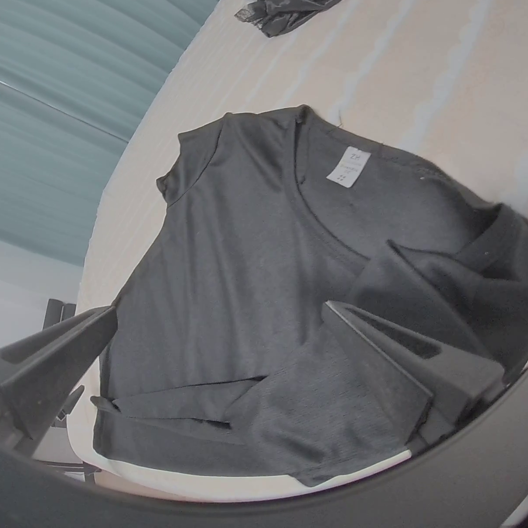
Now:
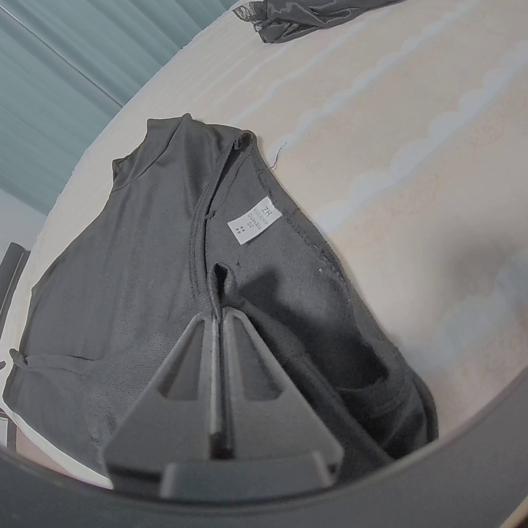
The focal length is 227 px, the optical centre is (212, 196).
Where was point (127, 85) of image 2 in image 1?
[125, 120]
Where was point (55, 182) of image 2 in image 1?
[78, 231]
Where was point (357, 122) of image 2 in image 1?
[394, 72]
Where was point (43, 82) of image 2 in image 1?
[45, 137]
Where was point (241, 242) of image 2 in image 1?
[348, 186]
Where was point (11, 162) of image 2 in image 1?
[31, 221]
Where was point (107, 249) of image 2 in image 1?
[187, 257]
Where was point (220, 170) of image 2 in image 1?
[292, 143]
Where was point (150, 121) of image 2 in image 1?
[181, 136]
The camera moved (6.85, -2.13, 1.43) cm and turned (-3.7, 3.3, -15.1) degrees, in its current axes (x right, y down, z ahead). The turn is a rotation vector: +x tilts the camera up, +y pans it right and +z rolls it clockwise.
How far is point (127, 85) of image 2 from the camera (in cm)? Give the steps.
Same point in image 1: (125, 120)
Lens distortion: too large to triangulate
Depth by eye ≈ 146.3 cm
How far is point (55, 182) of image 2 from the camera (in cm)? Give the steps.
Same point in image 1: (78, 231)
Lens distortion: too large to triangulate
Depth by eye ≈ 198.1 cm
